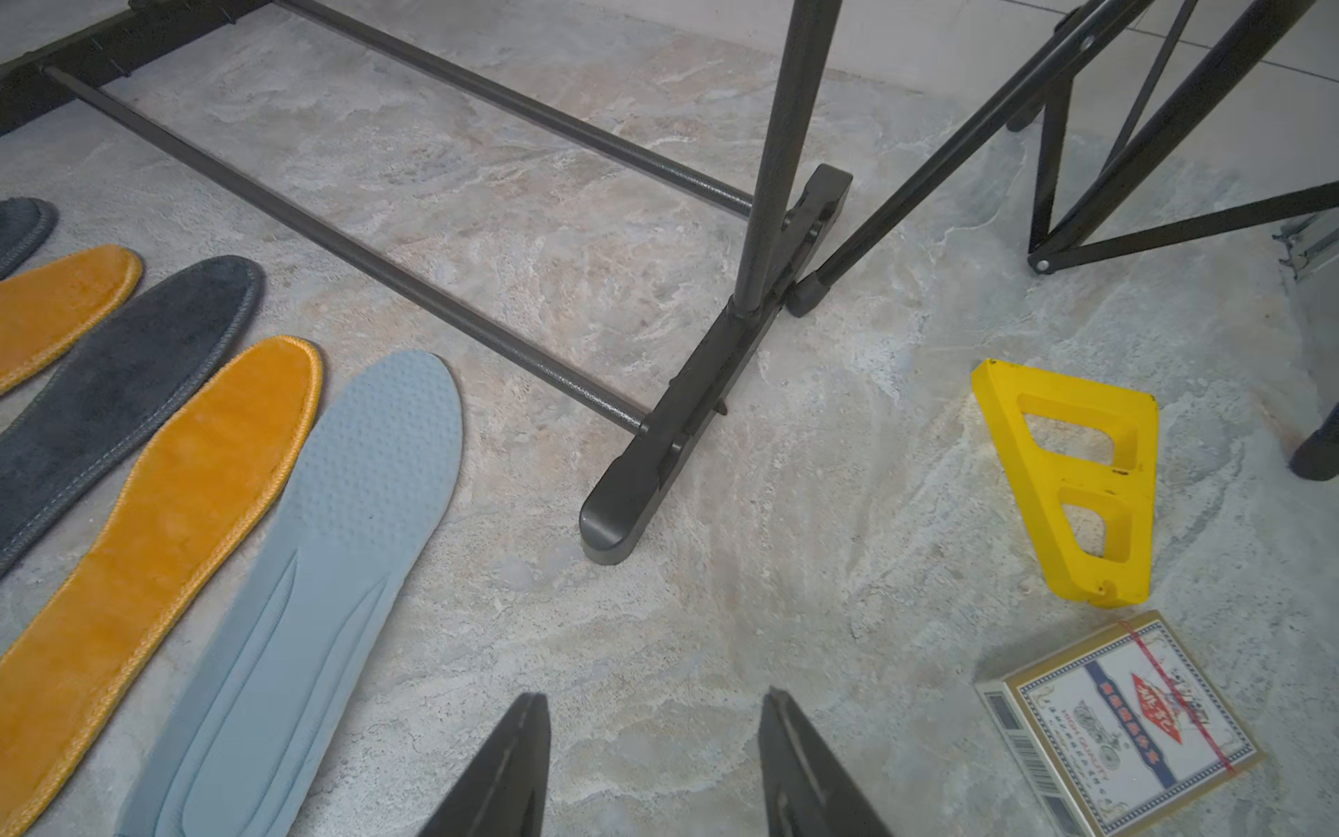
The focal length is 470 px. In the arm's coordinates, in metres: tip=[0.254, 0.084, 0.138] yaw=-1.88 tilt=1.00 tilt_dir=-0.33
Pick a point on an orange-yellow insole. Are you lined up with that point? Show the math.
Orange-yellow insole: at (206, 478)
Going straight down, the gripper lands at: (637, 727)
Gap right in the image ≈ -0.229 m
Gap up in the image ≈ 0.103 m
Image right, in the arm's axes = (cos(yaw), sin(yaw)) = (cos(-1.88), sin(-1.88)) = (-0.304, -0.953)
Image up, in the arm's axes = (-sin(yaw), cos(yaw)) = (0.953, -0.304)
Move = gap right · image right + gap up · image up = -0.229 · (-0.304, -0.953) + 0.103 · (0.953, -0.304) = (0.168, 0.187) m
Goal = tip + move = (0.254, 0.084) + (0.168, 0.187) = (0.422, 0.271) m
Distance to move = √(0.168² + 0.187²) = 0.251 m
Lined up (within 0.02 m)? 0.251 ≥ 0.02, so no
